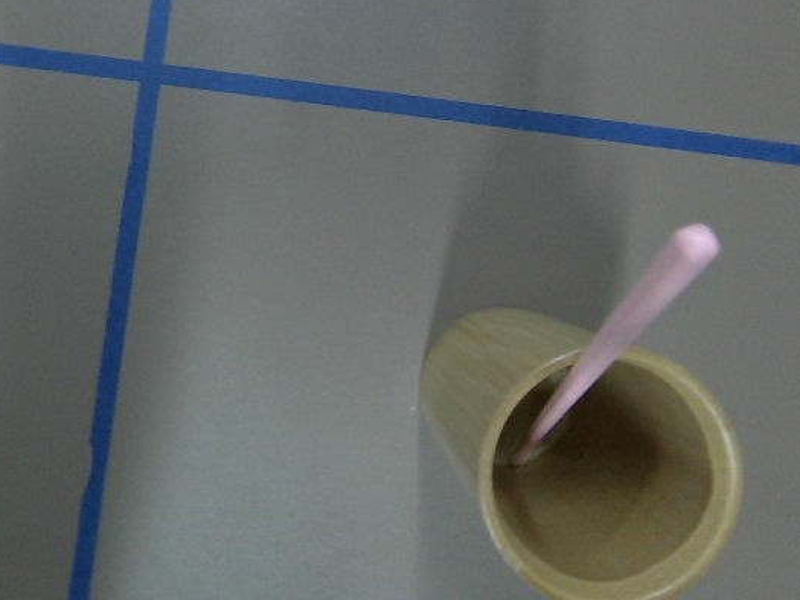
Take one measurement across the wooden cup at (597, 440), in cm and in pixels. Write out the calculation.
Real size ~ 7.6 cm
Edges: (481, 504), (700, 384)
Size in pixels = sqrt((700 - 481)**2 + (504 - 384)**2) = 250 px
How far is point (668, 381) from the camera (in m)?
0.219
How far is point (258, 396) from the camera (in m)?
0.341
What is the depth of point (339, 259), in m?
0.342
